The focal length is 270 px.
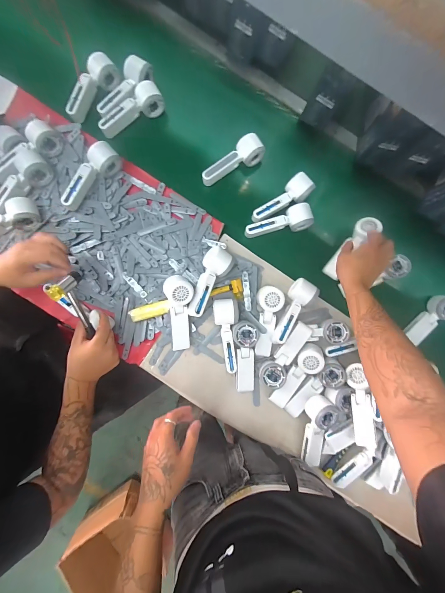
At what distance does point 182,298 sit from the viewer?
57.5 centimetres

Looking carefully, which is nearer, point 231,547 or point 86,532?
point 231,547

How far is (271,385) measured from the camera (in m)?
0.602

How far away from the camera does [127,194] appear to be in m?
0.644

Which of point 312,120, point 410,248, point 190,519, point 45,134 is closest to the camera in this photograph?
point 190,519

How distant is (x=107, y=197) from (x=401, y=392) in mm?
677

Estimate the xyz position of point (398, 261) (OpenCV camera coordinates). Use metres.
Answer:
(0.427, -0.086, 0.649)

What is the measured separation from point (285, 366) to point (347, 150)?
1.942ft

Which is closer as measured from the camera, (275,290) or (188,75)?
(275,290)

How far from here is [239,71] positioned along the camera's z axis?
699 millimetres

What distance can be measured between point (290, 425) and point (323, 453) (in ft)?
0.308

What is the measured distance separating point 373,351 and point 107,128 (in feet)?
2.397

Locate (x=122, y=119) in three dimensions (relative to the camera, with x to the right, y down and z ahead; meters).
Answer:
(-0.241, -0.429, 0.645)

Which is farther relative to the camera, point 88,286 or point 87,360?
point 88,286

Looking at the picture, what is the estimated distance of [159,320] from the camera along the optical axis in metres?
0.636

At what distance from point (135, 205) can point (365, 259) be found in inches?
20.77

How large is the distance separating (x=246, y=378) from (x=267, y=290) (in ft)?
0.682

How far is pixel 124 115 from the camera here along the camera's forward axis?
64.0cm

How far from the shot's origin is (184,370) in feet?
2.114

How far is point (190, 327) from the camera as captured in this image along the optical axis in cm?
62.6

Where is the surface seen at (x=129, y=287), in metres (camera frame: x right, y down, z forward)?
(-0.220, -0.022, 0.628)

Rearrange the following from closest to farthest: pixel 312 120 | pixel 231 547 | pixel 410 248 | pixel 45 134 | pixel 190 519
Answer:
pixel 231 547 < pixel 190 519 < pixel 45 134 < pixel 312 120 < pixel 410 248

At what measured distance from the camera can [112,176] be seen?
0.625 metres
